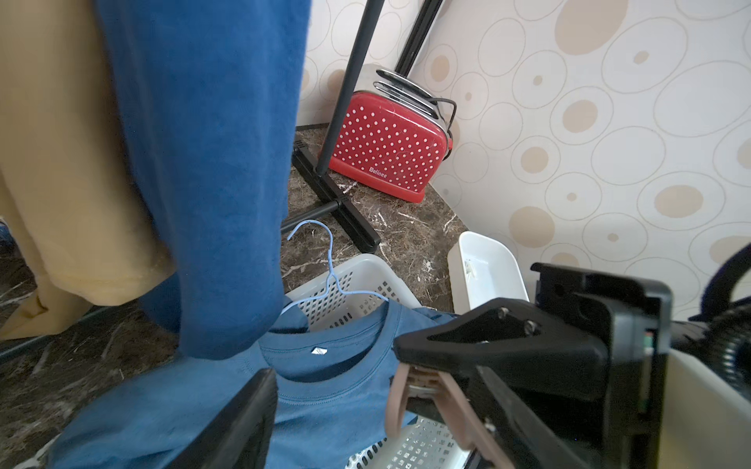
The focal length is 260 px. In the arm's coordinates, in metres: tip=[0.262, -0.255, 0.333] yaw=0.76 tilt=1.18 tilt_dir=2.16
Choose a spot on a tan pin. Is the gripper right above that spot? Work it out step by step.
Tan pin: pixel (401, 400)
Going straight down, the gripper lands at: (282, 432)
Error right in the image ~ 0.020 m
Error up in the image ~ -0.002 m
Image right, in the arm's axes = (cos(yaw), sin(yaw)) = (cos(0.76), sin(0.76)) = (0.725, 0.689)
Image up, in the arm's axes = (-sin(yaw), cos(yaw)) = (-0.689, 0.725)
Move = error right * image right + error up * image up = 0.020 * (0.725, 0.689) + (-0.002) * (-0.689, 0.725) = (0.016, 0.012) m
New position = tip + move = (0.262, -0.255) + (0.016, 0.012) = (0.278, -0.243) m
Distance to move = sqrt(0.016**2 + 0.012**2) = 0.02000 m
Lined up (within 0.02 m)? 0.02000 >= 0.02, so no
